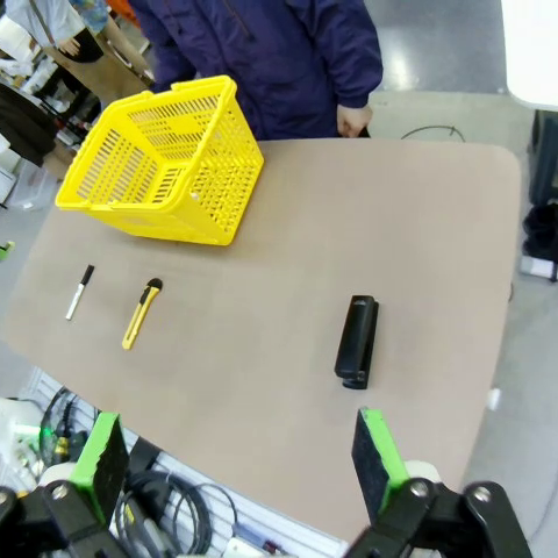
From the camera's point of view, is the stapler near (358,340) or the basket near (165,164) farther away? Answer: The basket.
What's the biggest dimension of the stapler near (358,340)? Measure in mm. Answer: 122mm.
